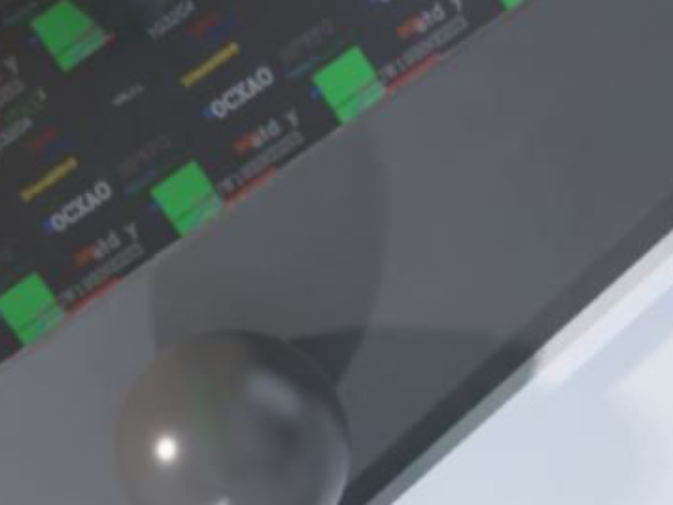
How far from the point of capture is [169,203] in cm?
94.6

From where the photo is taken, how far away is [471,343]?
286 mm

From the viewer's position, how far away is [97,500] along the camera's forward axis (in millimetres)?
281

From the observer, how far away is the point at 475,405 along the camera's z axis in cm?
28.8

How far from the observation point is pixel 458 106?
27.7 centimetres

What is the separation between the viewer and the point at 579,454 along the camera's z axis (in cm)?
29.0

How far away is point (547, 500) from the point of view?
0.29 metres

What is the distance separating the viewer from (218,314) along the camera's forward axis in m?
0.28
